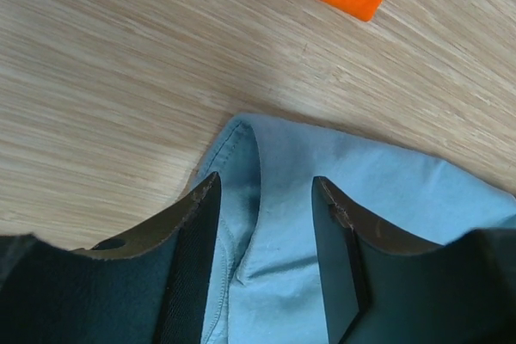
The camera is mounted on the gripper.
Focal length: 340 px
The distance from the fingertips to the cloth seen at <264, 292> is 0.09 m.
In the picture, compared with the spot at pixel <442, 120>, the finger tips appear lower.
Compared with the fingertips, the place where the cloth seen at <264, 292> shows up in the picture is lower.
